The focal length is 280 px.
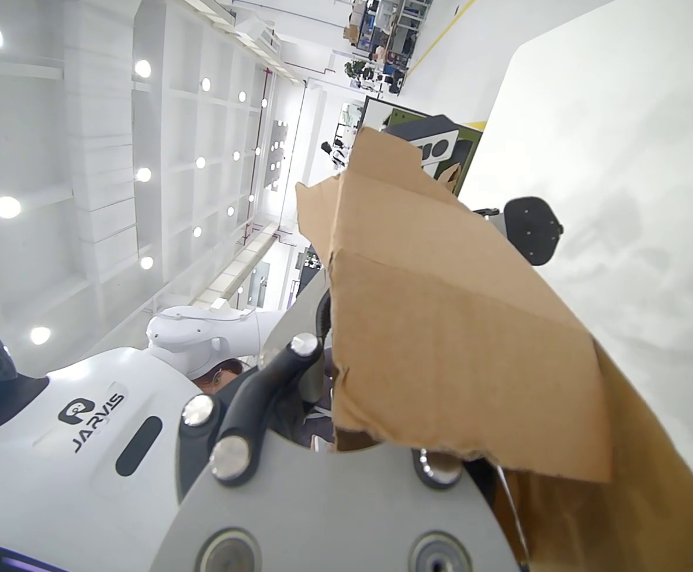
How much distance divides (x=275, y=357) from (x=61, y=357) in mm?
5769

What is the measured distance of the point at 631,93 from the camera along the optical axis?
0.249 m

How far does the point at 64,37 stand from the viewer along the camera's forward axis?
279.3 cm

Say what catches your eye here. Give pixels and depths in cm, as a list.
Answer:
- cardboard (449, 344): 7.1 cm

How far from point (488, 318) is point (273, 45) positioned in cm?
830.0

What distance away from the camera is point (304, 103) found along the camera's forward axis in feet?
20.593

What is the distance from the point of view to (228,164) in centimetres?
634.5

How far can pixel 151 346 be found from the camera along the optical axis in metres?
0.497

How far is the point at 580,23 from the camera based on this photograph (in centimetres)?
32.4

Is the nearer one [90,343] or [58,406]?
[58,406]

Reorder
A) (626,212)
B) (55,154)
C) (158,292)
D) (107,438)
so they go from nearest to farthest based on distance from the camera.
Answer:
(626,212)
(107,438)
(55,154)
(158,292)

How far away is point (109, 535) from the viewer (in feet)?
0.851

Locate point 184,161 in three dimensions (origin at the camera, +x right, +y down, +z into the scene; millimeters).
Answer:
(-3183, -2405, 5118)

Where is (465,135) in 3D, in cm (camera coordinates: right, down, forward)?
(41.7, -52.9, 92.8)

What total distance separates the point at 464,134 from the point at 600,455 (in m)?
1.101

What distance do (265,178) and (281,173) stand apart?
458 mm

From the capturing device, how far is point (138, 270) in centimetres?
479.9

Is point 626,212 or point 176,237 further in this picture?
point 176,237
